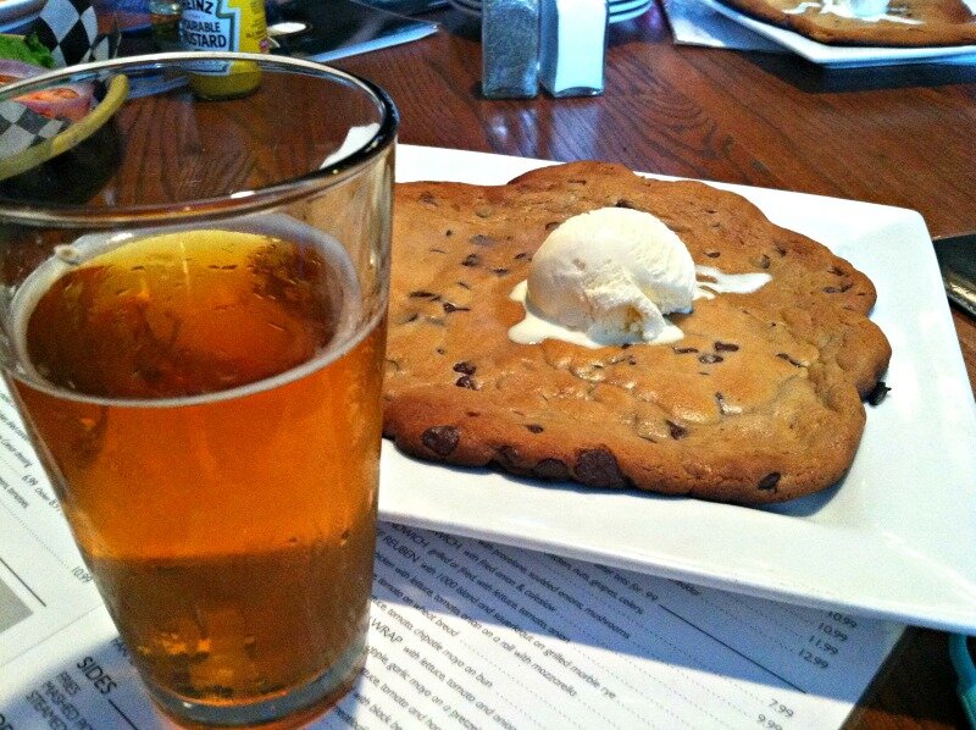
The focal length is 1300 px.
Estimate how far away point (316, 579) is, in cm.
34.1
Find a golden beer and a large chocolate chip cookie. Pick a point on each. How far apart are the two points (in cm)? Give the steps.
Golden beer: at (216, 453), depth ≈ 30.8 cm
Large chocolate chip cookie: at (626, 397), depth ≈ 44.9 cm
Gap across the image ≈ 11.3 cm
Depth gap = 44.9 − 30.8 = 14.1 cm
Total distance = √(gap across the image² + depth gap²) = √(11.3² + 14.1²) = 18.1 cm
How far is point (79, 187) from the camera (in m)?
0.34
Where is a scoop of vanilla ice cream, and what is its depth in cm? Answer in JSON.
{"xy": [611, 276], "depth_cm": 48.2}
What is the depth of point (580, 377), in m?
0.46
